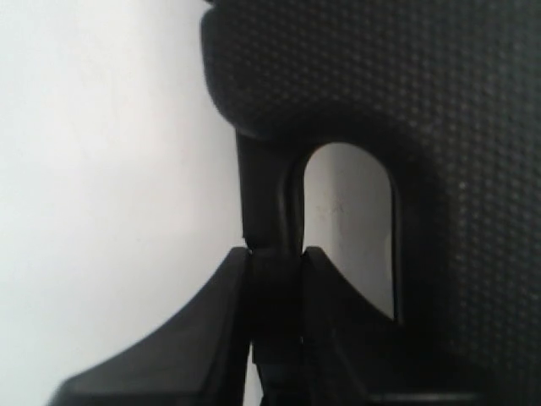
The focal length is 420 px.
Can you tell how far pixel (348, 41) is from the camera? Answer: 68 millimetres
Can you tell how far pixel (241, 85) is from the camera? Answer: 75 millimetres
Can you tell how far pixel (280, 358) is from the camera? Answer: 115 millimetres
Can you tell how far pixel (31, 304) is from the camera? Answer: 223 millimetres
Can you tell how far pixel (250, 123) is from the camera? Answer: 78 millimetres
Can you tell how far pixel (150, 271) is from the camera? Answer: 186 millimetres
